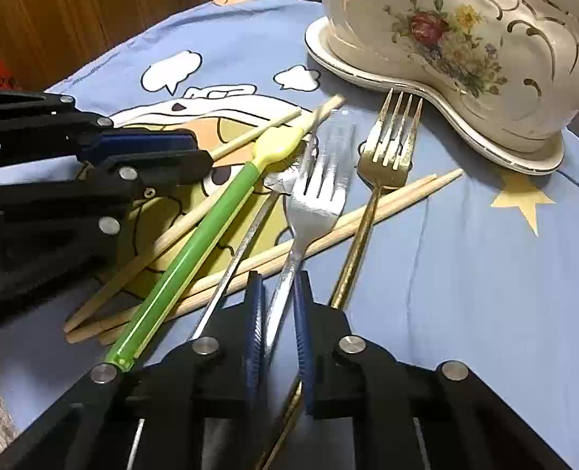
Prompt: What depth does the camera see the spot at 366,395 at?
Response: 6.6cm

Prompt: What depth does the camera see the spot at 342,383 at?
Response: 7.3cm

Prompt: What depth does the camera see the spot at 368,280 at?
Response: 13.4cm

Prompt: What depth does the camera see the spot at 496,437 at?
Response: 5.1cm

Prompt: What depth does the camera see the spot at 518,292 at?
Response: 12.9cm

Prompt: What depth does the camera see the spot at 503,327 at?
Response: 12.2cm

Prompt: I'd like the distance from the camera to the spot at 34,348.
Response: 11.3cm

